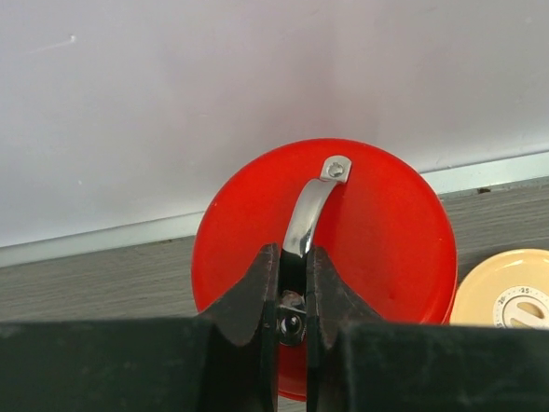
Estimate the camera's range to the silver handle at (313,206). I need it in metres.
0.132 m
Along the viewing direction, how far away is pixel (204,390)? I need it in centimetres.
3.1 cm
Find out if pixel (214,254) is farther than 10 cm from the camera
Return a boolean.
True
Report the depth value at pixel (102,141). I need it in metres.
0.257 m
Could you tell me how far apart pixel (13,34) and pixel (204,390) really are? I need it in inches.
8.0 in
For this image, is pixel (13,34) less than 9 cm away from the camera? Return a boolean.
False
